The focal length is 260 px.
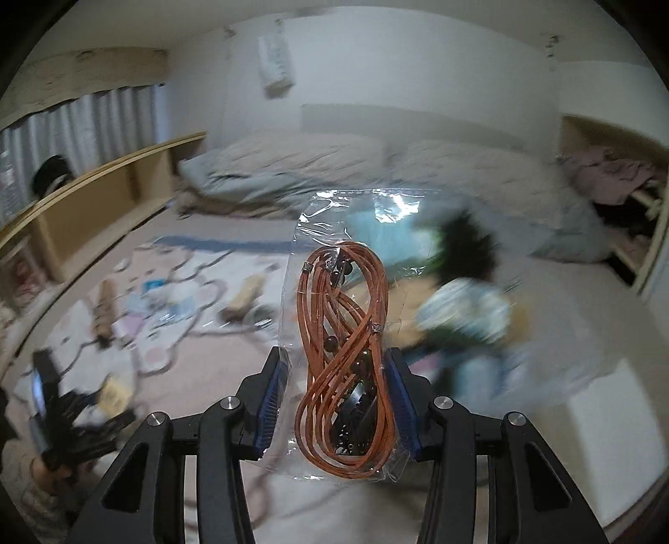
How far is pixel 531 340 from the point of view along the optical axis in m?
0.406

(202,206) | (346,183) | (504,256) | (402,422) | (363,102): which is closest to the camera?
(402,422)

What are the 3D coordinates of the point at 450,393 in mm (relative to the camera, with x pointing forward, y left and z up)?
(182, -91, -84)

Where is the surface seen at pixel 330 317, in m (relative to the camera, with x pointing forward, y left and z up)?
(0.134, 0.004, -0.015)

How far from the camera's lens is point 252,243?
26.59 inches

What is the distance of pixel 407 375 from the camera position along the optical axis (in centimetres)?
9.2

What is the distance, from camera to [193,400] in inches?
12.31

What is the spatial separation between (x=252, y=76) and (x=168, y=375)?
131.4 cm

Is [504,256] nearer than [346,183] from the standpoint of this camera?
Yes

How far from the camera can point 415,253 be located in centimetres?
32.0

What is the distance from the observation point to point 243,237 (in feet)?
2.440

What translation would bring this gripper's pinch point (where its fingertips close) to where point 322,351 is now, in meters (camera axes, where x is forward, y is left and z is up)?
(-0.002, 0.008, 0.005)

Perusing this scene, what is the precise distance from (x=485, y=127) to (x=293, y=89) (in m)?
0.942

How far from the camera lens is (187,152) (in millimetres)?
1157

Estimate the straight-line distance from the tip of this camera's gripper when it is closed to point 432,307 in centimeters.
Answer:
13.0

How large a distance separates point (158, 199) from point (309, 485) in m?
1.299

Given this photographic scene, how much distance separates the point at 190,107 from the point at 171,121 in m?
0.164

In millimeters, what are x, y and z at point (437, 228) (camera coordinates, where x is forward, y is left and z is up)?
(381, -159, 95)

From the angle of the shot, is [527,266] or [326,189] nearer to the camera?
[527,266]

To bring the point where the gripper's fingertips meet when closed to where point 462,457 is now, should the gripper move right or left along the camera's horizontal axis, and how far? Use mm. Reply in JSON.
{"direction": "right", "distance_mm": 32}

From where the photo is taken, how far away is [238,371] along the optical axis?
14.39 inches

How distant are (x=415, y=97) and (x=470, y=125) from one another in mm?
299

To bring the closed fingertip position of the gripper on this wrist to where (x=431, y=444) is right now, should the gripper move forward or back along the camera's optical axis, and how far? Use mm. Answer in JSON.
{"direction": "back", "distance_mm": 68}

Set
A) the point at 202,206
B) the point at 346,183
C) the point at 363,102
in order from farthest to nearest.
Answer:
the point at 363,102, the point at 202,206, the point at 346,183

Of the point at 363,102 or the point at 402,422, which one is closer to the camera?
the point at 402,422

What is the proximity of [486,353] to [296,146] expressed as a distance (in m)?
0.914

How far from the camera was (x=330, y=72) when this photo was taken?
34.65 inches
